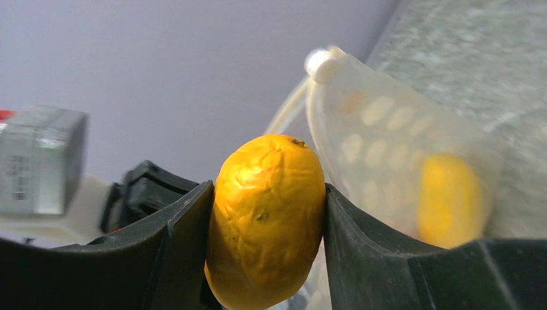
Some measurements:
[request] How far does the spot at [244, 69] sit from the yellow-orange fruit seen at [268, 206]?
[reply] 41.0 cm
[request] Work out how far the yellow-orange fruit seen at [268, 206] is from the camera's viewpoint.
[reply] 11.2 cm
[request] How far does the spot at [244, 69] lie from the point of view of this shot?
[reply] 48.2 cm
